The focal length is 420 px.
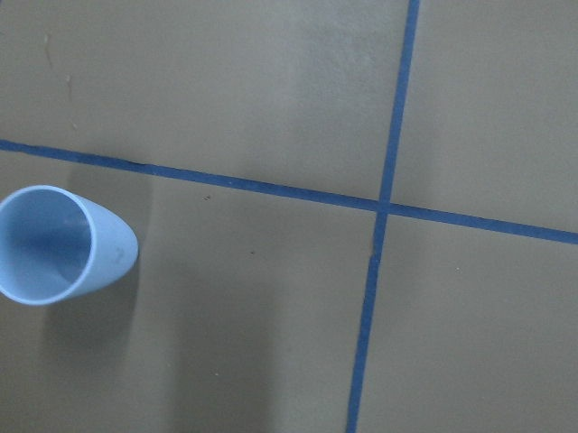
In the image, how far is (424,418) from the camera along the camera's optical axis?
36.2cm

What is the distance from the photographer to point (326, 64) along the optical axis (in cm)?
39.0

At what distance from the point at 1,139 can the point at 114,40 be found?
14.3cm

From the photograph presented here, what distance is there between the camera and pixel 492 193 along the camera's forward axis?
14.80 inches

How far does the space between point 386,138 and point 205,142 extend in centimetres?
16.7

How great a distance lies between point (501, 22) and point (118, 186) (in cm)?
38.7

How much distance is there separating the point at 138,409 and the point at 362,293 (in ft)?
0.73

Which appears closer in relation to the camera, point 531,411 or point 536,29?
point 531,411

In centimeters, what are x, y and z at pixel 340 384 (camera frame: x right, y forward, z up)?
(4.5, 36.7, -14.9)

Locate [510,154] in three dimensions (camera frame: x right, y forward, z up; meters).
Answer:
(0.200, 0.378, 0.055)

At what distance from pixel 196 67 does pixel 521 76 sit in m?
0.30

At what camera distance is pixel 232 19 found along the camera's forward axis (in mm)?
396

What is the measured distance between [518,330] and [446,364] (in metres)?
0.07

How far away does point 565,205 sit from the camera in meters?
0.37

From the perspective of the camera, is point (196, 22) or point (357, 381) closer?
point (357, 381)

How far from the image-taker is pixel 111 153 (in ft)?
1.28

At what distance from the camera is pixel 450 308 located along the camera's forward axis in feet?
1.21

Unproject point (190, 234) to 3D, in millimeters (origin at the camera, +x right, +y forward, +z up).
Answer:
(-91, 381, -17)

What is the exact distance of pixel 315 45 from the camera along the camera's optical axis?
0.39m

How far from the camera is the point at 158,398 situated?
37.1 cm
